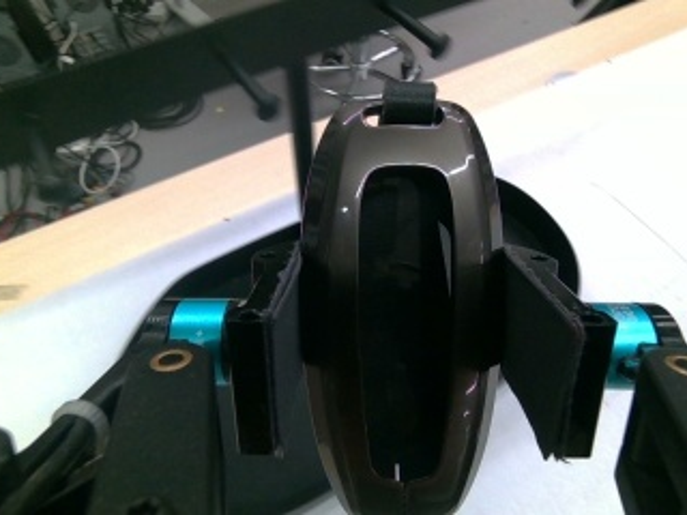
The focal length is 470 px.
Looking through the camera, the bar near column 166, row 54 is about 15 centimeters away.
The photo places the dark glossy oval fob near column 398, row 312 at a depth of 8 centimeters.
The photo places the spot at column 355, row 310 at a depth of 8 centimeters.
Between the spot at column 372, row 333 and the spot at column 241, row 198, the nearer to the camera turns out to be the spot at column 372, row 333.
